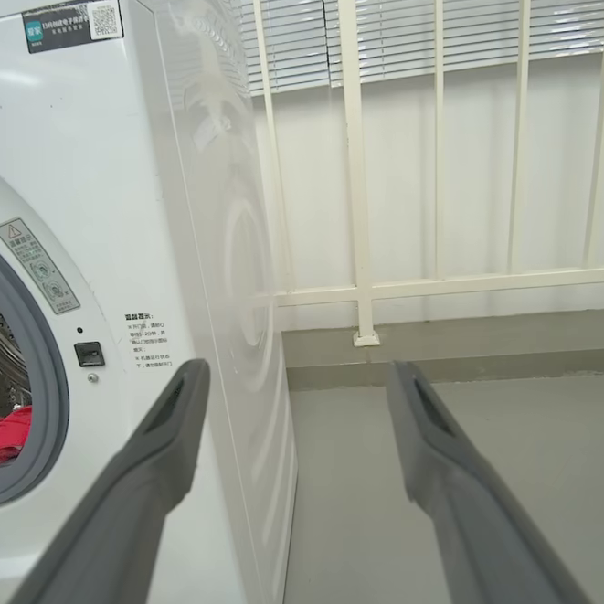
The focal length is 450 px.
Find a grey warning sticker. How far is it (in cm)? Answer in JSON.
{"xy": [14, 230], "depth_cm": 34.8}
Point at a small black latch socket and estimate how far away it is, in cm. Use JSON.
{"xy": [90, 358], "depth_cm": 38.3}
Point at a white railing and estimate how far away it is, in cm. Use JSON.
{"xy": [460, 285], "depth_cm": 125.7}
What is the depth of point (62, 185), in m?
0.314
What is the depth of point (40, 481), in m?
0.446
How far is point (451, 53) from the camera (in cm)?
110.1
